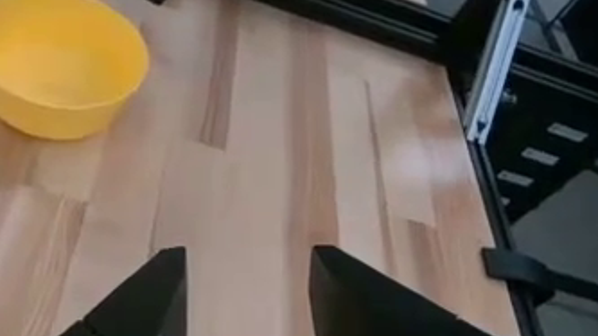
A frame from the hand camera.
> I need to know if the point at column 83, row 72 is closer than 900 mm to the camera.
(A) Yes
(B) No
A
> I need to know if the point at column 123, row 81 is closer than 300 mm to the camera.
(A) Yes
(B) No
B
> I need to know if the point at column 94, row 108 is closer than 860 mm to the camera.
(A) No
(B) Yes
B
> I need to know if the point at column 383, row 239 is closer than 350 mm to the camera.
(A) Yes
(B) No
B
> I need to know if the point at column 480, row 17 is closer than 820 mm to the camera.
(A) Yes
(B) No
A
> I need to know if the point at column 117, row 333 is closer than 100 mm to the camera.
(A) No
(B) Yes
B
